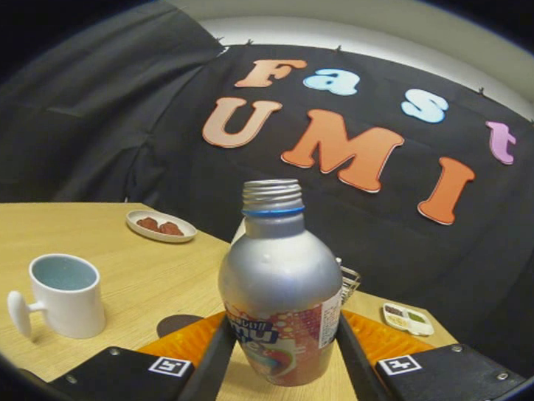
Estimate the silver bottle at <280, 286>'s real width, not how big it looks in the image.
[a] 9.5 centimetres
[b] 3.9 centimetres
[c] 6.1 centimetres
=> c
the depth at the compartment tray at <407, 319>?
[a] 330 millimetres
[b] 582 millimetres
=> b
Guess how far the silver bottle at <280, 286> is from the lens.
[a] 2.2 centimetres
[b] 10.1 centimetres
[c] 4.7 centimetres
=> b
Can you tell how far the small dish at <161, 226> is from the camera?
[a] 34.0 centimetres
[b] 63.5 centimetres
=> b
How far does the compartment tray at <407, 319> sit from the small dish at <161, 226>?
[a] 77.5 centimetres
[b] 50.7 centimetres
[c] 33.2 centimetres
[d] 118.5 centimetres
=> a
